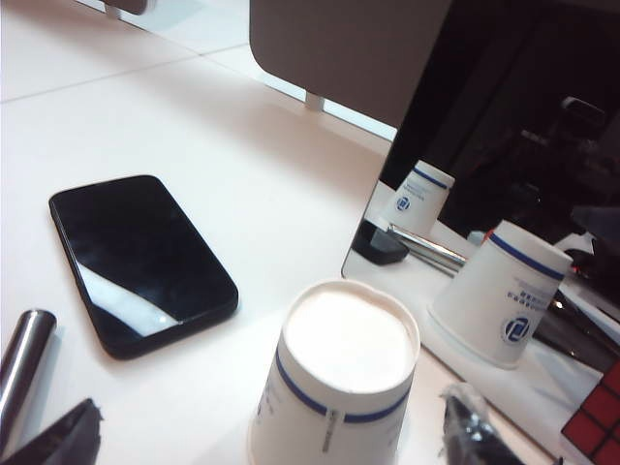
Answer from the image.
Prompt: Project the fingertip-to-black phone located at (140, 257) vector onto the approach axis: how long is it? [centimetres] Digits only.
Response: 17.0

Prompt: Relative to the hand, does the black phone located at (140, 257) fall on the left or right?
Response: left

